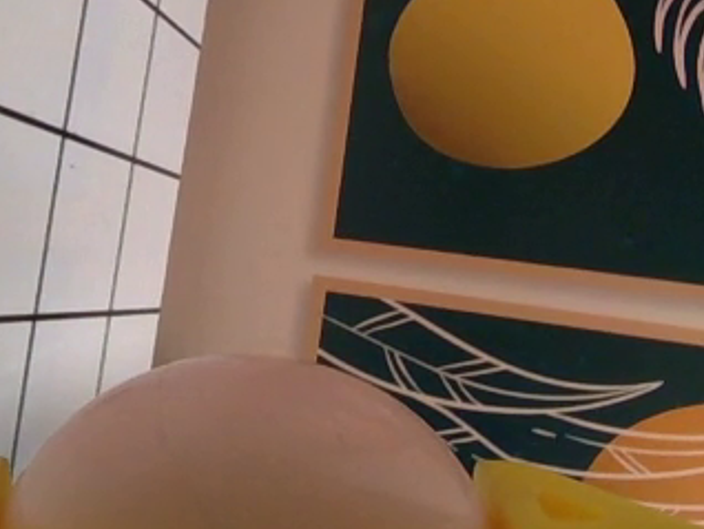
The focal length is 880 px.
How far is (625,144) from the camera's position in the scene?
0.677 metres

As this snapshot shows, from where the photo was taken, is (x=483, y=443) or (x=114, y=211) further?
(x=483, y=443)

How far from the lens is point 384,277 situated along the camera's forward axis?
27.33 inches

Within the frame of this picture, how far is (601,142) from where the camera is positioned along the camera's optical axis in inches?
26.71

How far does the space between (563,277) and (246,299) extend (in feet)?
0.788

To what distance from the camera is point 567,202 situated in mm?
681

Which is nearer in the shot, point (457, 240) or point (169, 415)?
point (169, 415)

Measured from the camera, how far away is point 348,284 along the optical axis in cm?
69.6

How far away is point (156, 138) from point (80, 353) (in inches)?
6.27

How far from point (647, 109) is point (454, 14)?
0.159 meters

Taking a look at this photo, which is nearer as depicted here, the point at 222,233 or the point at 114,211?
the point at 114,211

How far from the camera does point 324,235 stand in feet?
2.293

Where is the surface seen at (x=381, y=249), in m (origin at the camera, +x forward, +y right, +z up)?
(0.694, 0.021, 0.013)

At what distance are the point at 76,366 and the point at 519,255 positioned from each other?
341 millimetres

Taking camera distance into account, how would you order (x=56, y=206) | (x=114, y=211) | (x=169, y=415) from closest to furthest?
1. (x=169, y=415)
2. (x=56, y=206)
3. (x=114, y=211)

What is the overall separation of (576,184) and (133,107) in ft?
1.103

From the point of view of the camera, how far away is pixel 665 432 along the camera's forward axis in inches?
26.37

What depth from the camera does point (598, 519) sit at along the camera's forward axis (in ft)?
0.272

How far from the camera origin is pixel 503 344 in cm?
68.4

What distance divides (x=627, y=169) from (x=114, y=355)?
0.395 meters

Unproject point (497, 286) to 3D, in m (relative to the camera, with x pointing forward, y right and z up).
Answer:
(0.685, 0.106, -0.015)

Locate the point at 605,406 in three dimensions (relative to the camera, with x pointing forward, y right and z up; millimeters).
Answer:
(674, 179, -100)

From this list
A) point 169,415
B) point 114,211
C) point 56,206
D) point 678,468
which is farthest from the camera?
point 678,468
